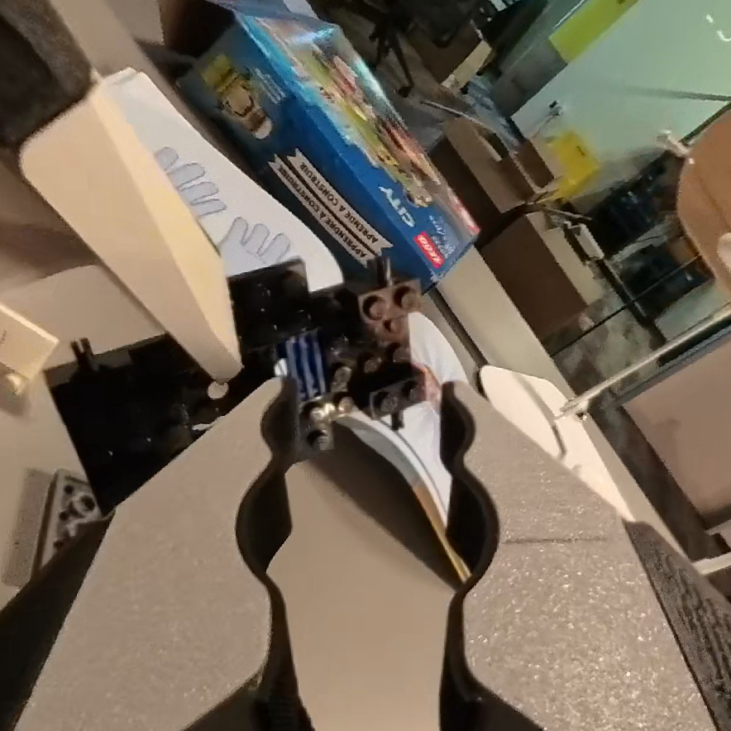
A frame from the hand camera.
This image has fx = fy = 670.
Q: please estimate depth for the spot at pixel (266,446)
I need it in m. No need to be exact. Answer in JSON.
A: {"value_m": 0.11}
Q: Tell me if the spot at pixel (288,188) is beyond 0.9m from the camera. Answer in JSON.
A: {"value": false}
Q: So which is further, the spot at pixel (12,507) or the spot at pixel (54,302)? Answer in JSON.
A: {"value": "spot at pixel (54,302)"}
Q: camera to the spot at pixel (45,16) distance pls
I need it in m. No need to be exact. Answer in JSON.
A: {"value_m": 0.08}
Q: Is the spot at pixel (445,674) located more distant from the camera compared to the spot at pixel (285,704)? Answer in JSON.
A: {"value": true}
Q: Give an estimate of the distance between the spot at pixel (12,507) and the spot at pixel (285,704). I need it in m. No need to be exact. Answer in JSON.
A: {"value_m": 0.11}
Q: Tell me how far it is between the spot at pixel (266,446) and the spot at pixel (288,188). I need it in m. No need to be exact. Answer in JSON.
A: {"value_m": 0.26}
